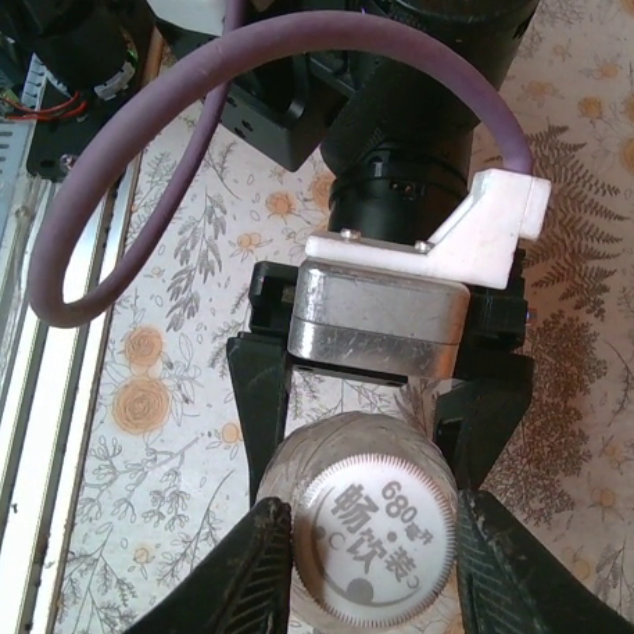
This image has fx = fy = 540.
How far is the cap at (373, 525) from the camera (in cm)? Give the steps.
True size ≈ 2.9 cm
Edges: (371, 628), (376, 454)
Size in the image = √((376 - 371)² + (628 - 454)²) = 174 px
Depth = focal length × true size / size in the image = 540 × 2.9 / 174 = 9.0 cm
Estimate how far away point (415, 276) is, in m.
0.13
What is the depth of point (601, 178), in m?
0.40
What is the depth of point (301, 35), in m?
0.10
